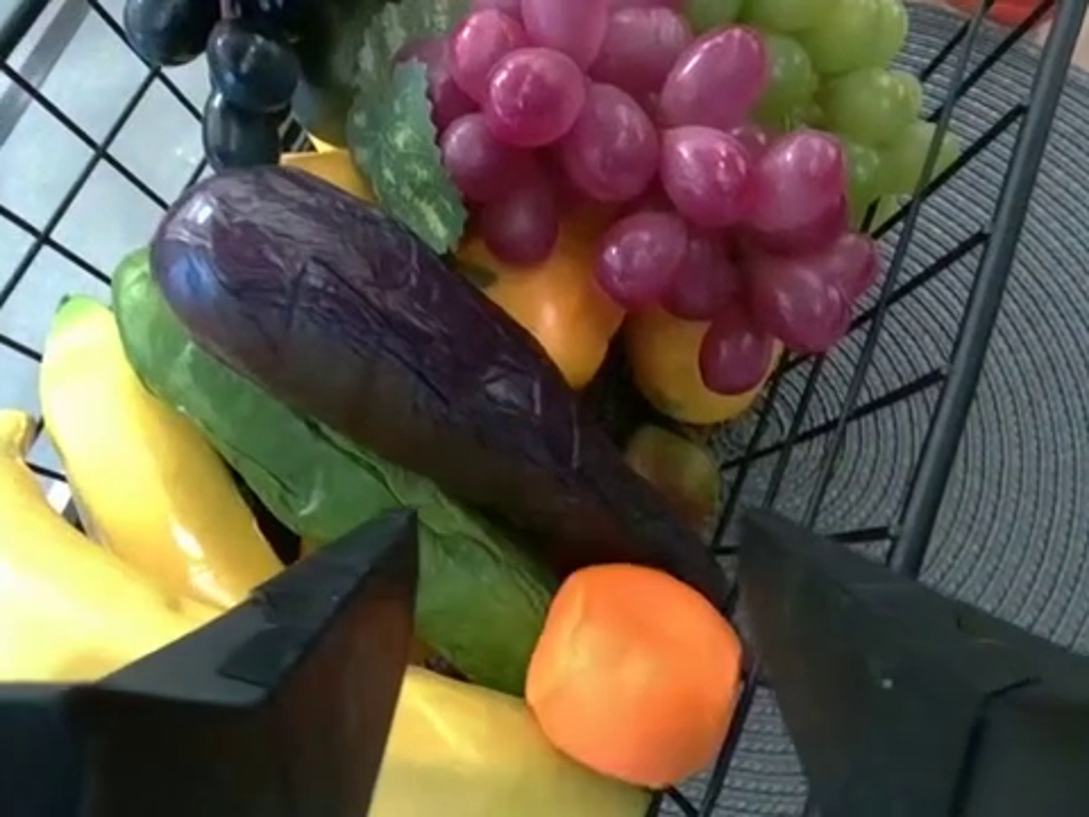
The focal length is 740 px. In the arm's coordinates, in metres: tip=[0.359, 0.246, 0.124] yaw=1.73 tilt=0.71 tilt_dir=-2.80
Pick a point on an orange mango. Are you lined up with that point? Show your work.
Orange mango: pixel (636, 677)
Going straight down, the gripper lands at: (607, 577)
Gap right in the picture ≈ 0.005 m
Gap up in the picture ≈ -0.018 m
Picture right, in the arm's axes = (cos(yaw), sin(yaw)) = (cos(1.73), sin(1.73)) = (-0.159, 0.987)
Picture up, in the arm's axes = (-sin(yaw), cos(yaw)) = (-0.987, -0.159)
Move = gap right · picture right + gap up · picture up = 0.005 · (-0.159, 0.987) + (-0.018) · (-0.987, -0.159) = (0.017, 0.008) m
Goal = tip + move = (0.359, 0.246) + (0.017, 0.008) = (0.376, 0.254) m
Length of the move = √(0.017² + 0.008²) = 0.019 m
Lined up (within 0.02 m)? 0.019 < 0.02, so yes
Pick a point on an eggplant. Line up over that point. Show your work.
Eggplant: pixel (409, 373)
Going straight down, the gripper lands at: (607, 577)
Gap right in the picture ≈ -0.033 m
Gap up in the picture ≈ 0.034 m
Picture right, in the arm's axes = (cos(yaw), sin(yaw)) = (cos(1.73), sin(1.73)) = (-0.159, 0.987)
Picture up, in the arm's axes = (-sin(yaw), cos(yaw)) = (-0.987, -0.159)
Move = gap right · picture right + gap up · picture up = -0.033 · (-0.159, 0.987) + 0.034 · (-0.987, -0.159) = (-0.028, -0.038) m
Goal = tip + move = (0.359, 0.246) + (-0.028, -0.038) = (0.331, 0.208) m
Length of the move = √((-0.028)² + (-0.038)²) = 0.047 m
Lined up to begin with (within 0.02 m)? 0.047 ≥ 0.02, so no
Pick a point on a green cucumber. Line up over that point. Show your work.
Green cucumber: pixel (330, 464)
Going straight down, the gripper lands at: (607, 577)
Gap right in the picture ≈ -0.058 m
Gap up in the picture ≈ 0.024 m
Picture right, in the arm's axes = (cos(yaw), sin(yaw)) = (cos(1.73), sin(1.73)) = (-0.159, 0.987)
Picture up, in the arm's axes = (-sin(yaw), cos(yaw)) = (-0.987, -0.159)
Move = gap right · picture right + gap up · picture up = -0.058 · (-0.159, 0.987) + 0.024 · (-0.987, -0.159) = (-0.014, -0.061) m
Goal = tip + move = (0.359, 0.246) + (-0.014, -0.061) = (0.345, 0.185) m
Length of the move = √((-0.014)² + (-0.061)²) = 0.063 m
Lined up to begin with (within 0.02 m)? 0.063 ≥ 0.02, so no
